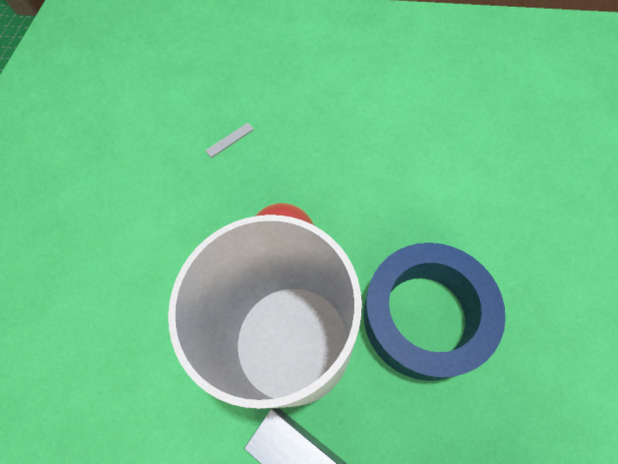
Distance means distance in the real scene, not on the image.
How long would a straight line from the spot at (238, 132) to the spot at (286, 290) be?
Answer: 204 mm
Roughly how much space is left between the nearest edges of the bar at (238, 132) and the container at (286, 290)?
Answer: 179 mm
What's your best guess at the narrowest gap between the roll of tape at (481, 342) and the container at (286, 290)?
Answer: 15 mm
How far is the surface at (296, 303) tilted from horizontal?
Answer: 0 deg
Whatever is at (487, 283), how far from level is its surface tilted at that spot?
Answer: 0 deg
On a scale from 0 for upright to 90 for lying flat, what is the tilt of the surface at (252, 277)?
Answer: 1 deg
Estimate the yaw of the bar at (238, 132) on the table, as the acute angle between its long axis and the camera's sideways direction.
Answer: 38 deg
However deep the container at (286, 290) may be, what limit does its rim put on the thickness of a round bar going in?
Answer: 104 mm
